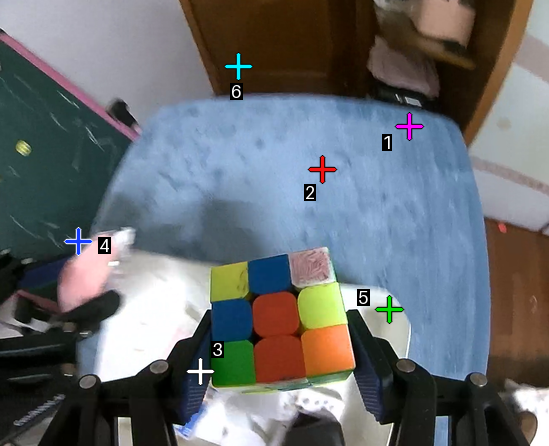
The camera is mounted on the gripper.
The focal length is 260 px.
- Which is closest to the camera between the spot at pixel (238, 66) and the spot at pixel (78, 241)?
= spot at pixel (78, 241)
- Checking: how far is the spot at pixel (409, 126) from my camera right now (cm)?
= 38.6
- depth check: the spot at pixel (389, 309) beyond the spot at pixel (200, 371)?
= Yes
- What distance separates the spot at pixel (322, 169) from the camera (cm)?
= 36.7
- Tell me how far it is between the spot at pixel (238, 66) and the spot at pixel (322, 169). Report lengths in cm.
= 123.4
